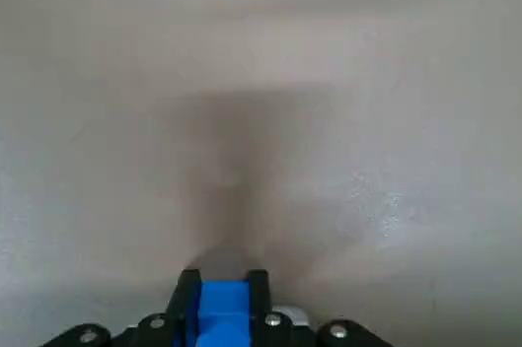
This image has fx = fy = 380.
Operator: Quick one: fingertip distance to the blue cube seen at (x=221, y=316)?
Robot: 2.6 cm
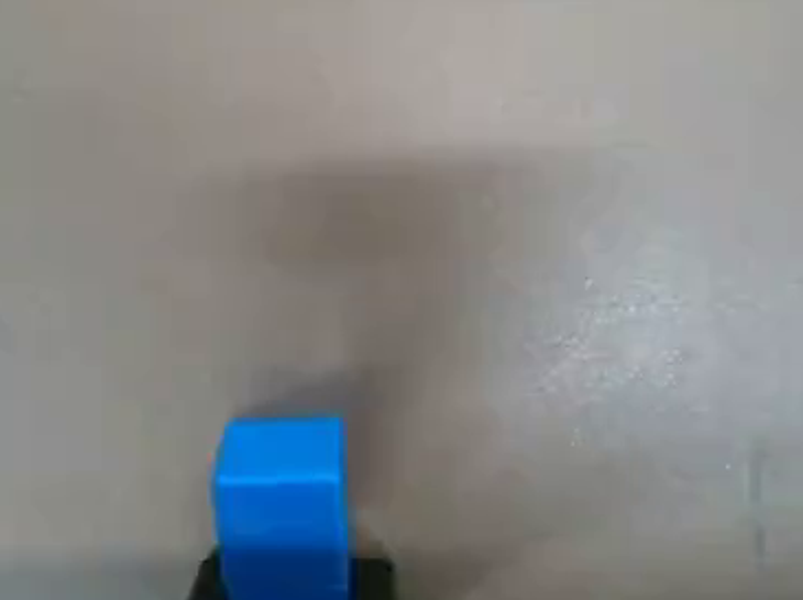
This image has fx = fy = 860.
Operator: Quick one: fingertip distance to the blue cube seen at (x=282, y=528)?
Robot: 4.4 cm
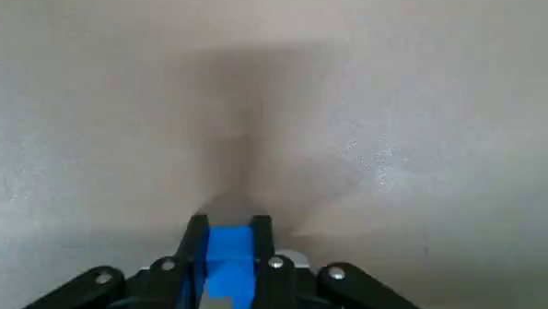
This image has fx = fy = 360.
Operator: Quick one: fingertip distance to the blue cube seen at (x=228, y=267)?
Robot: 2.5 cm
